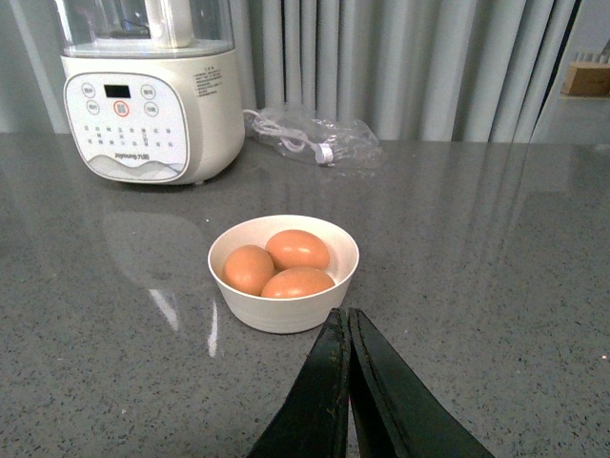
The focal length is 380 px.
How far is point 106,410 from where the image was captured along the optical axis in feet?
0.761

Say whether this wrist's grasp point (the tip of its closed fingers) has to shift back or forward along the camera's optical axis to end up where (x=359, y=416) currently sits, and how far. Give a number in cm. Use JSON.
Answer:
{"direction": "back", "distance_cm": 2.6}

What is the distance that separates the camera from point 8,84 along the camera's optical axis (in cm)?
72.8

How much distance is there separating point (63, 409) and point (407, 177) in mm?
487

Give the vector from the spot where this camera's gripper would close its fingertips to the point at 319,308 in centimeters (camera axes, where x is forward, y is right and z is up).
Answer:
(17.2, 0.2, -3.1)

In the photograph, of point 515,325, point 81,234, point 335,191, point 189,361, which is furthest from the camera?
point 335,191

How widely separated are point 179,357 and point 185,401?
38mm

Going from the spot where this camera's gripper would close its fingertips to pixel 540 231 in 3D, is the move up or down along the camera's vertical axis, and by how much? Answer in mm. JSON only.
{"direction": "up", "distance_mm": 25}

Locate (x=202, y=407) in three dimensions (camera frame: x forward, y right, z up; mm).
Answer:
(234, -64, -108)

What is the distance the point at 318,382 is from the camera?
72 mm

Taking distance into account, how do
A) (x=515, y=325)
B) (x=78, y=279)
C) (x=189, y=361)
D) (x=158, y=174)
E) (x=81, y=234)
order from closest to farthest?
(x=189, y=361) < (x=515, y=325) < (x=78, y=279) < (x=81, y=234) < (x=158, y=174)

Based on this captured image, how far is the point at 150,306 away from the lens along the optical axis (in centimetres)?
31.5

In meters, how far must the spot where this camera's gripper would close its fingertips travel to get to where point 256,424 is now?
0.159

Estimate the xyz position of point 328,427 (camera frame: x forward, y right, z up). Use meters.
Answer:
(0.062, 0.004, -0.032)

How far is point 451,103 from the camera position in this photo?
2.255 feet

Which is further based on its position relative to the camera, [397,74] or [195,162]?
[397,74]

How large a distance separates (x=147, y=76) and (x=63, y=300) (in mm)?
251

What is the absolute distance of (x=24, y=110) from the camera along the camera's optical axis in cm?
75.7

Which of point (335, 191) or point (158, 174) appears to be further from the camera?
point (335, 191)

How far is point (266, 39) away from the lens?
643 mm

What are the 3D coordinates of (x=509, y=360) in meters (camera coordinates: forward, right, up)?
(0.267, 0.144, -0.090)

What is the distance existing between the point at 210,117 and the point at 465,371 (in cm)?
39.6

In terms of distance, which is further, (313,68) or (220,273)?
(313,68)

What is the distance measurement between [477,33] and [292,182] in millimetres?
415

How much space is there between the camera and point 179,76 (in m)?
0.430

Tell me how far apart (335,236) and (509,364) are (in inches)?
6.38

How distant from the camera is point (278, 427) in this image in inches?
2.43
